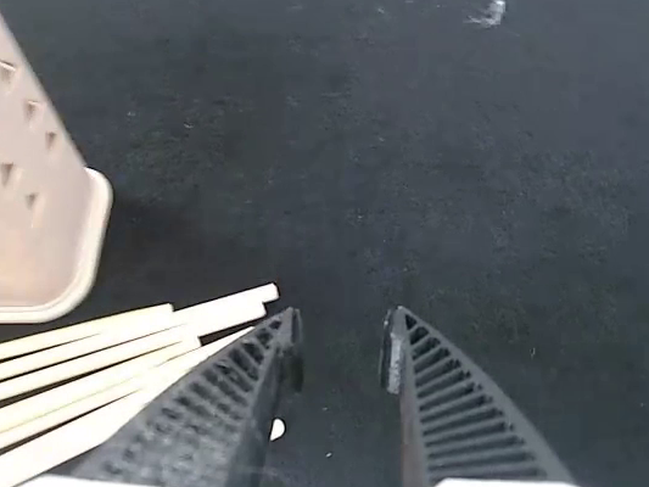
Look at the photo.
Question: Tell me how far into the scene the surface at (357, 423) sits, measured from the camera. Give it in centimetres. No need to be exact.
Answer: 19 cm

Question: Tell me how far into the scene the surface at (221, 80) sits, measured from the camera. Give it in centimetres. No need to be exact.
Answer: 27 cm

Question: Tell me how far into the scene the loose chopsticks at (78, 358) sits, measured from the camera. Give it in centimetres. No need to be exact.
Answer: 21 cm

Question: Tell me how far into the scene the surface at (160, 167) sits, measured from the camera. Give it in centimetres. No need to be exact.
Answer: 25 cm

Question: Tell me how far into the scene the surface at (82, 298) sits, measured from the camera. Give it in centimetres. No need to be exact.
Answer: 22 cm

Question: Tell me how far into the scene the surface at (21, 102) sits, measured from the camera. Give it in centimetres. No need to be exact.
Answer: 18 cm

